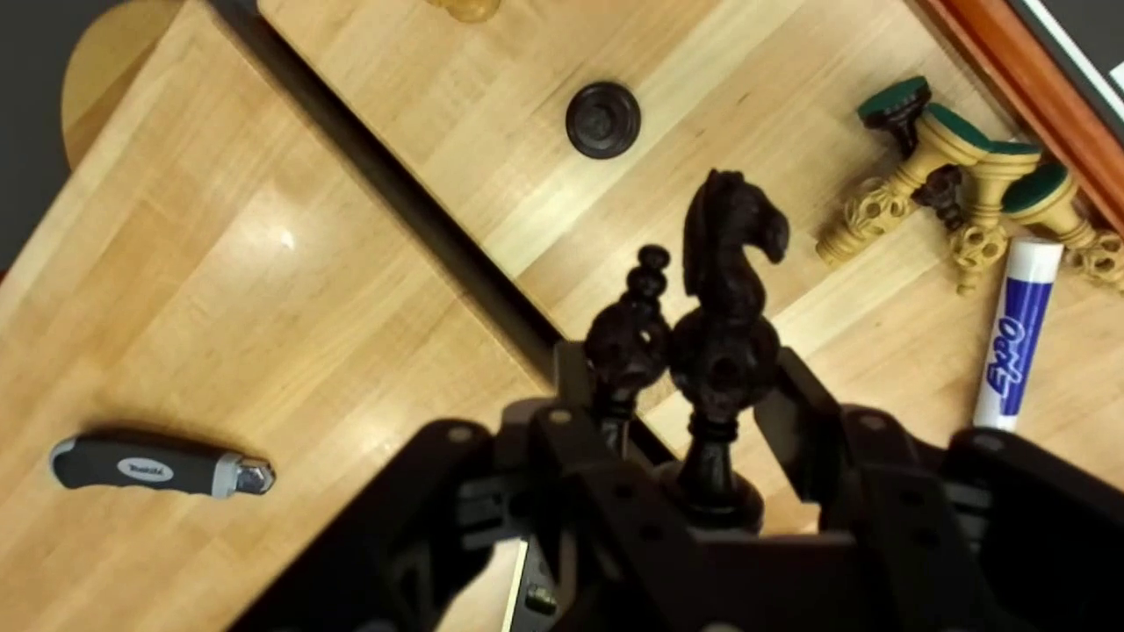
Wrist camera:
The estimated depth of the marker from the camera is 11 inches.
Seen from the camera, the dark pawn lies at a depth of 12 inches.
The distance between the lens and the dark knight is 6 inches.
